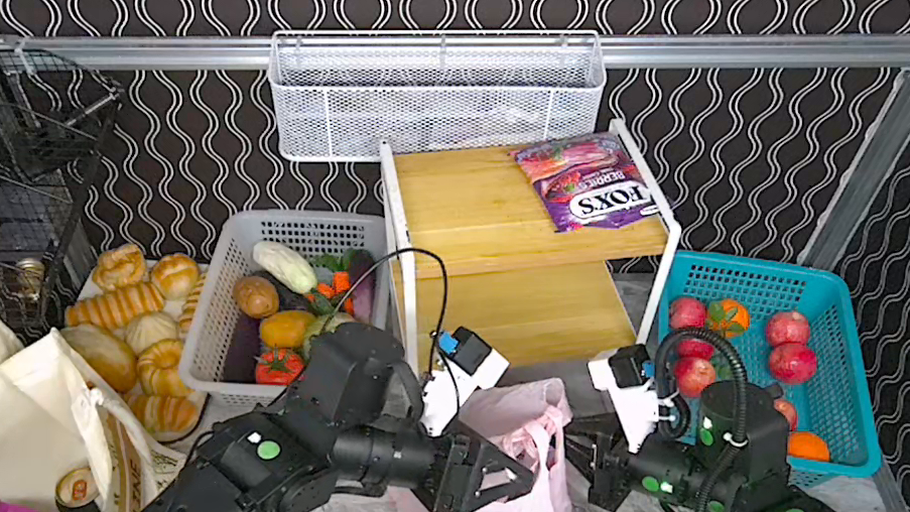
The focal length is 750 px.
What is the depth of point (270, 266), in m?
1.149
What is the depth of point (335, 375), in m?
0.544
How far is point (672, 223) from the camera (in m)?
0.785
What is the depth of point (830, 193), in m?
1.139
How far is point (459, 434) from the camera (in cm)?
62.0
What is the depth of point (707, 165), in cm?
110.8
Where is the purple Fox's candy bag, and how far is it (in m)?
(586, 183), 0.818 m
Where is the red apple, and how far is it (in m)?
(791, 364), 1.056 m
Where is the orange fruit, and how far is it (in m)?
(807, 444), 0.964 m
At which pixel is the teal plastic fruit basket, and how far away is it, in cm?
(788, 330), 110.2 cm
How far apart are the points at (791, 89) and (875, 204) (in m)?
0.234
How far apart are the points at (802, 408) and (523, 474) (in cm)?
61.1
